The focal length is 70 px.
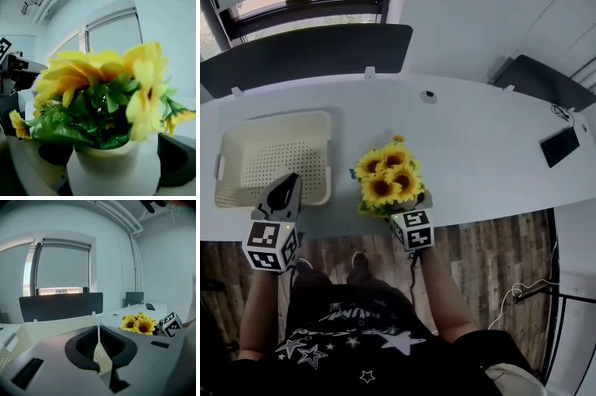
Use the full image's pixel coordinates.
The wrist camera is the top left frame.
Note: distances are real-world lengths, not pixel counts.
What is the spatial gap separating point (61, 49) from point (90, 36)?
2.268 ft

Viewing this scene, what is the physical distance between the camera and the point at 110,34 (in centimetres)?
67.2

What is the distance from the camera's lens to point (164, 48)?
29.7 centimetres

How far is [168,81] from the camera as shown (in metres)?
0.342

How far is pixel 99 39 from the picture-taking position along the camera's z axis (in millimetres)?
766

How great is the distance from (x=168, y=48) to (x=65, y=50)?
4.882ft

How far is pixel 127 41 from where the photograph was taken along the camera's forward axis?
592mm

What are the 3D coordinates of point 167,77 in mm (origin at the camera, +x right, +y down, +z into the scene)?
(493, -157, 342)

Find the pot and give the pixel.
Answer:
[110,163]

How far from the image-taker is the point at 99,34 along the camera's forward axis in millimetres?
748

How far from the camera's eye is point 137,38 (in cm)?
51.9

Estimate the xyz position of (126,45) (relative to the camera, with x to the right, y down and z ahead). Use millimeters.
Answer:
(276, -579, 611)

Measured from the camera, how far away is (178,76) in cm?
28.7
